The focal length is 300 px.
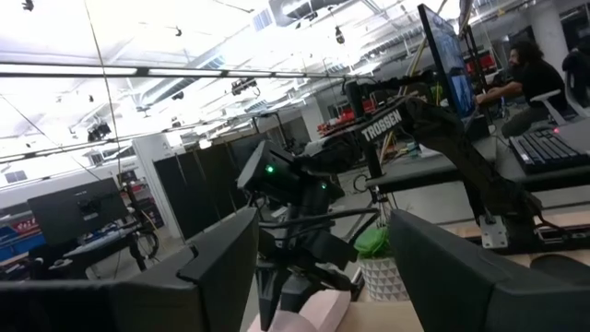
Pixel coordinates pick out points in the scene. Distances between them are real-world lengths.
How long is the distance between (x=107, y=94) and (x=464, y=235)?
15.206ft

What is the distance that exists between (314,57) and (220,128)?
1952mm

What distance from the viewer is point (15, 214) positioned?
2.475 metres

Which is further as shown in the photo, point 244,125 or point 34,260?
point 244,125

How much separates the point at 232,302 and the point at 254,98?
204.85 inches

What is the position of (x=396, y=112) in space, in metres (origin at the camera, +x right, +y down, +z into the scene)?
(0.181, -0.104, 0.545)

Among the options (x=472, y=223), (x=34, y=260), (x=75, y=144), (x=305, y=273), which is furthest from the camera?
(x=75, y=144)

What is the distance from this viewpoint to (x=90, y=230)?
8.298 feet

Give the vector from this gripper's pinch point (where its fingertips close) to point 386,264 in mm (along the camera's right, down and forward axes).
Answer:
(166, 169, 480)

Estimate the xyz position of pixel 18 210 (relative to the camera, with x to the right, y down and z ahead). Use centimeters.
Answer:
(-234.0, 35.0, 248.3)

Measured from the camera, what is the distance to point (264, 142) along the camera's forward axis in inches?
16.04

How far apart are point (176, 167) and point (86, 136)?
50.68 inches

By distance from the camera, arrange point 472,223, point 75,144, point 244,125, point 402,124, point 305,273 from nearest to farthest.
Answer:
point 305,273, point 402,124, point 472,223, point 75,144, point 244,125

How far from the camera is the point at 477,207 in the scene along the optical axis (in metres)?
0.811

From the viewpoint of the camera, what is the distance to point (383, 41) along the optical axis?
472.3 centimetres

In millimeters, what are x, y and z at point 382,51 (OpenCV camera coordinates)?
(1362, -1900, 4798)

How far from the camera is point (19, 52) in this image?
300.8 centimetres

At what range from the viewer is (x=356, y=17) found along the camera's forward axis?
15.027 feet

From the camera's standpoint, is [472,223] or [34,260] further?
[34,260]

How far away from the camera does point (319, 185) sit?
41.9 cm

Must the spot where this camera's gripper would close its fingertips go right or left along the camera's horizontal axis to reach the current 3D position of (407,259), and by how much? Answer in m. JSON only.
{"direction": "right", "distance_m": 0.023}

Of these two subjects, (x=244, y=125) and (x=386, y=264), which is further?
(x=244, y=125)

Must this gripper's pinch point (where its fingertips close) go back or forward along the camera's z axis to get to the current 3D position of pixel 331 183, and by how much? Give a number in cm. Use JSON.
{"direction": "forward", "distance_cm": 32.5}

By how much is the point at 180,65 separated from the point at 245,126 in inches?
58.91

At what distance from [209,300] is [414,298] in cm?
6.0

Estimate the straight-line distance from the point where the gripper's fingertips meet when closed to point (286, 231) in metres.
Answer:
0.259

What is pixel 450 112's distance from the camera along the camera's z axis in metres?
0.555
